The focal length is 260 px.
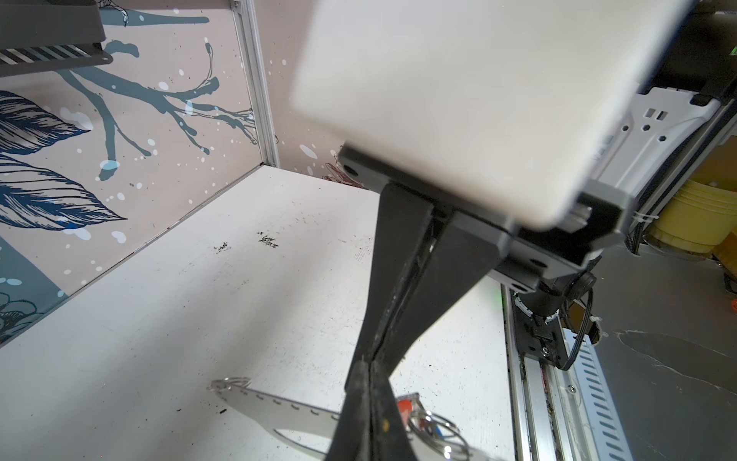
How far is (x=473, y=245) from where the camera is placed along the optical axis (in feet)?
0.281

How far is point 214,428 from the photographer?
1.043 ft

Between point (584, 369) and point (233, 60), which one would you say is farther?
point (233, 60)

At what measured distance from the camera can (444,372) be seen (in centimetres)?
38.5

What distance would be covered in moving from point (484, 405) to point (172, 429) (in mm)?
400

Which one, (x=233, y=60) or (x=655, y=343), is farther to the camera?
(x=233, y=60)

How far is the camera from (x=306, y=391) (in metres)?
0.353

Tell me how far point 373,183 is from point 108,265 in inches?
26.21

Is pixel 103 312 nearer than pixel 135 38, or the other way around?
pixel 103 312

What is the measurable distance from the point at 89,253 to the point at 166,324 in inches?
9.23

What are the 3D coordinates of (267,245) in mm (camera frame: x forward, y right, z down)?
(563, -216, 42)

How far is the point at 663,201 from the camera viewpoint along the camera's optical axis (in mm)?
563

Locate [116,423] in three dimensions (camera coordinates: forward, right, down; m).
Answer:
(0.317, -0.306, 0.227)

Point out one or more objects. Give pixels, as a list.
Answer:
- keyring (279, 407)

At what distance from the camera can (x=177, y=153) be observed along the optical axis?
60.6 centimetres

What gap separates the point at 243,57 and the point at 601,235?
856 millimetres

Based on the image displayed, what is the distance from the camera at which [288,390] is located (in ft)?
1.157

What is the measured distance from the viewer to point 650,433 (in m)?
0.339
